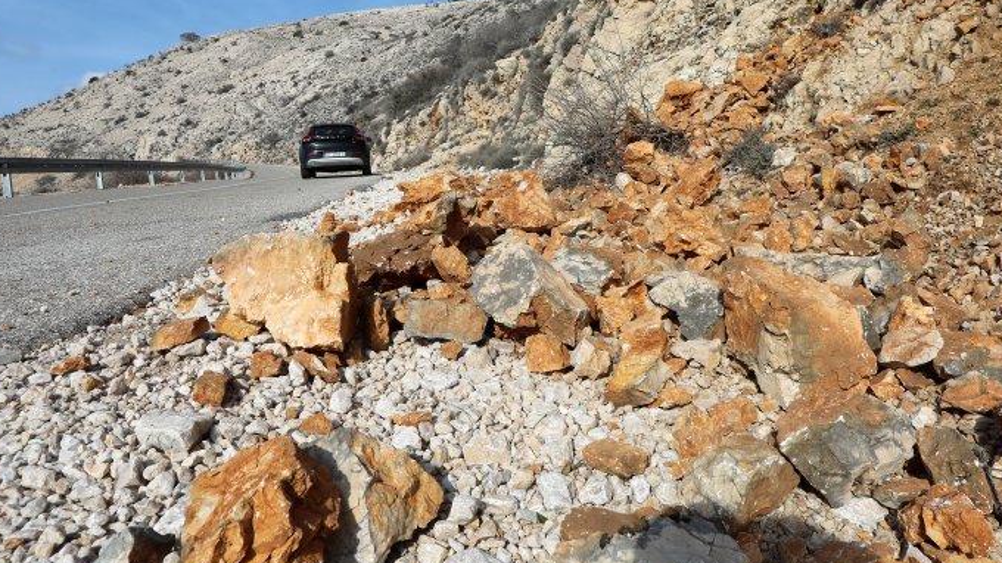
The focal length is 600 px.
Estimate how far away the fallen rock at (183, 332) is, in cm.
330.7
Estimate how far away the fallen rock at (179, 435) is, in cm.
255.1
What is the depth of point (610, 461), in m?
2.86
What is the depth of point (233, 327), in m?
3.42
